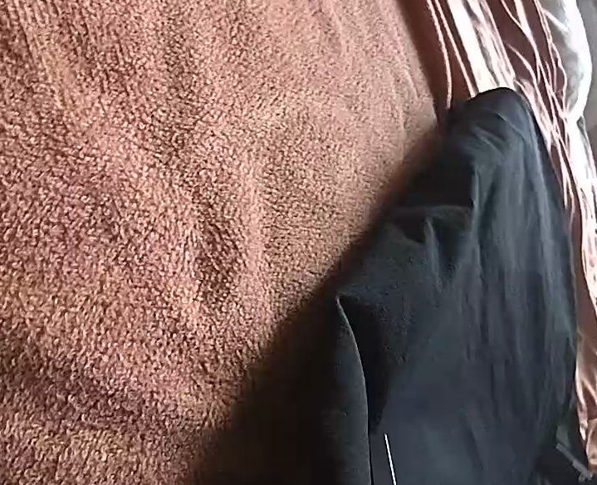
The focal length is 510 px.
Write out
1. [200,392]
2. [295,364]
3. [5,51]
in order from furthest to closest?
[295,364], [200,392], [5,51]

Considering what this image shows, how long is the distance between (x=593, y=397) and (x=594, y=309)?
135 millimetres

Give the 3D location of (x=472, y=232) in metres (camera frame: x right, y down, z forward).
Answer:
(0.066, -0.005, 0.186)

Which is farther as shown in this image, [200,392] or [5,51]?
[200,392]

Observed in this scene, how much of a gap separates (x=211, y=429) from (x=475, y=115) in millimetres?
224

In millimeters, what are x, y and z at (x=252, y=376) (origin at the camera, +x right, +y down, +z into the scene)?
(-9, 26, 96)

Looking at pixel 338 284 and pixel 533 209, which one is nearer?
pixel 338 284

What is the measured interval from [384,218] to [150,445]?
0.116 m

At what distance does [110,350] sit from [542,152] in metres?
0.296

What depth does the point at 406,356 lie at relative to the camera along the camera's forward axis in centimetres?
13.7

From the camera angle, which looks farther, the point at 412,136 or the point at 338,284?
the point at 412,136

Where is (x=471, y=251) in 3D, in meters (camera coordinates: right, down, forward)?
(0.064, 0.002, 0.184)

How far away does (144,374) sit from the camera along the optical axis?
72 millimetres

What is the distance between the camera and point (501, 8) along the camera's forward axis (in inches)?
20.30

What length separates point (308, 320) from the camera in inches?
4.63

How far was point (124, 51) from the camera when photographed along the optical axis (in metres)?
0.078

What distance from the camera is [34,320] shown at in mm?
57

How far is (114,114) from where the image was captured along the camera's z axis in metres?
0.075

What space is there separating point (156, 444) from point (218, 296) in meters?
0.029

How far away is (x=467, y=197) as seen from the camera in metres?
0.189

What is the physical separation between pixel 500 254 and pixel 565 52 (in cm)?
87.0

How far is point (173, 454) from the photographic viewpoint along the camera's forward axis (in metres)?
0.076

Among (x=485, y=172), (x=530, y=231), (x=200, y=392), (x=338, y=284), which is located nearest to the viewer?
(x=200, y=392)
